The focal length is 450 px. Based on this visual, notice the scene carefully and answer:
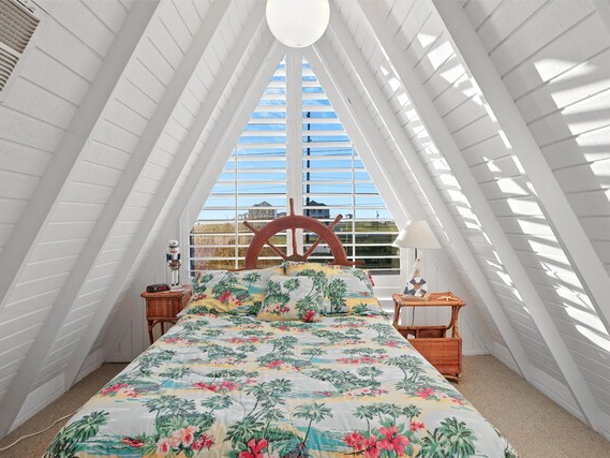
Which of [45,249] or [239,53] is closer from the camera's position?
[45,249]

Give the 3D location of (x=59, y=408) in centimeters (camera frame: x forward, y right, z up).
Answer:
(278, -152, -111)

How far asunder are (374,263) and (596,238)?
7.43ft

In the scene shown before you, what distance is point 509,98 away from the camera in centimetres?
162

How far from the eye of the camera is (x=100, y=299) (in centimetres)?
302

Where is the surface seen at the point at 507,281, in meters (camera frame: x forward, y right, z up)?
(2.63, 1.18, -0.31)

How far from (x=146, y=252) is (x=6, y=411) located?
1404mm

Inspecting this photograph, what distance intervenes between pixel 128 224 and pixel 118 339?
51.4 inches

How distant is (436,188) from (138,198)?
1.90 m

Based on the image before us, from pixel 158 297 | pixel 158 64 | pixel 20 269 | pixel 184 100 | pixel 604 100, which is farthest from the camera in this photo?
pixel 158 297

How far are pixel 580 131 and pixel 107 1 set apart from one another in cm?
160

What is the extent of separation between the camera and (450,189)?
2.70m

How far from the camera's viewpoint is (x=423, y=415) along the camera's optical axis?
1.46 metres

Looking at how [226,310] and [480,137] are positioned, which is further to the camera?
[226,310]

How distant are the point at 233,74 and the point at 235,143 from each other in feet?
2.80

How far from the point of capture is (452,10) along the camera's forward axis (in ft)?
5.35

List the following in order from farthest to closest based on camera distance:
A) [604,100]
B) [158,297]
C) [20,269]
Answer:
[158,297] > [20,269] > [604,100]

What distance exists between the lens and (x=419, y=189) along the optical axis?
337cm

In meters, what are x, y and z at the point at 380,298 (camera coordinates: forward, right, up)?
(3.78, 0.63, -0.58)

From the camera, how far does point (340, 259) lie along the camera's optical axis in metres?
3.61

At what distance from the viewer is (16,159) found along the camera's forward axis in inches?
59.7

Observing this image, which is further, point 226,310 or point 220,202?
point 220,202

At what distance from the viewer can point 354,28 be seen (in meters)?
2.69
